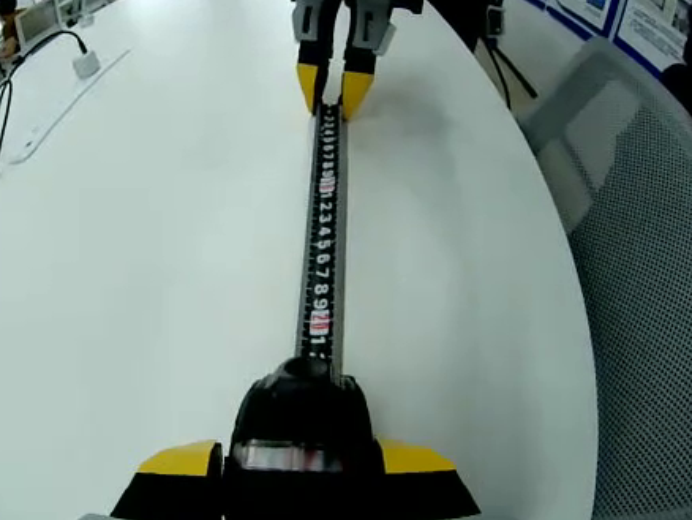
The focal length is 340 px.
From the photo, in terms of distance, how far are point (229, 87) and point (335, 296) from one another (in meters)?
0.272

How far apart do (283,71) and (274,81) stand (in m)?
0.026

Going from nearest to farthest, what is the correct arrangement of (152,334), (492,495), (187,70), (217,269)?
(492,495)
(152,334)
(217,269)
(187,70)

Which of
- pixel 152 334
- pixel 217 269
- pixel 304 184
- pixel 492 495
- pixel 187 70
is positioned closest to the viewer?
pixel 492 495

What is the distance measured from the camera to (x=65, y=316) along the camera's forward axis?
16.9 cm

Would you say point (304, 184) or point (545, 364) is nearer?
point (545, 364)

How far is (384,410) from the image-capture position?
0.165 m

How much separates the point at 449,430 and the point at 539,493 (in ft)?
0.266

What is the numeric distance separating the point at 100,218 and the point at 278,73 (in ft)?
0.825

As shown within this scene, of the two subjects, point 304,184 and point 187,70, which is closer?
point 304,184

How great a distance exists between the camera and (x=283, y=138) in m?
0.270

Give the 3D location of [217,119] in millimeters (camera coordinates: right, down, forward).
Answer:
(-120, -137, 283)

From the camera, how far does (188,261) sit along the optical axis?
0.659 feet

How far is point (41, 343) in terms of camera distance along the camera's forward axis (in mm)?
155

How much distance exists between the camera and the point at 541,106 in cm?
30.3

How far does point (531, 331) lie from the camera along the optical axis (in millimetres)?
196

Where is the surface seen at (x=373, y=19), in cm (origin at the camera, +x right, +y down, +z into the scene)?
(2.9, -19.8, 22.3)

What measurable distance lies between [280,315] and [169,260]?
0.087 m

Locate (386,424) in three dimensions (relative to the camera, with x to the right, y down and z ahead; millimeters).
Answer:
(23, 86, 160)

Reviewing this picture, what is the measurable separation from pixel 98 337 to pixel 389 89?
1.168 ft

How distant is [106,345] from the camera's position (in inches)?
6.46

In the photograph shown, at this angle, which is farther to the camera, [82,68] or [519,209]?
[82,68]

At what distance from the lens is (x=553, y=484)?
0.467 feet
